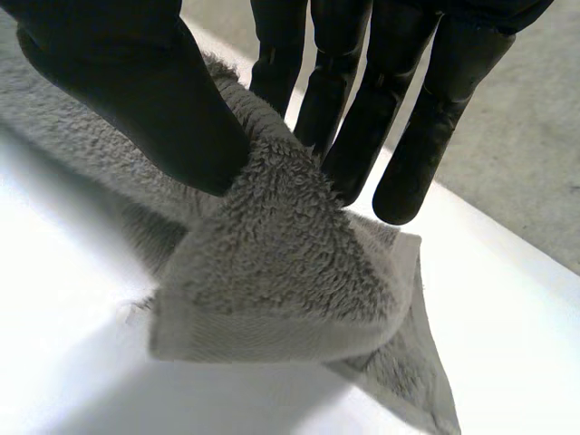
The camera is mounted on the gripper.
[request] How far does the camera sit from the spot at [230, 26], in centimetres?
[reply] About 77.6 cm.
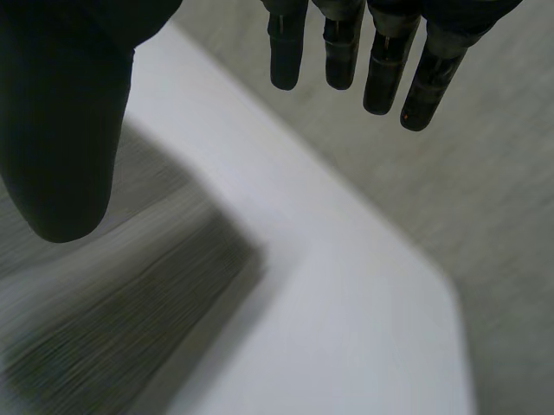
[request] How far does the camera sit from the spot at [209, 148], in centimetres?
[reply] About 45.4 cm.
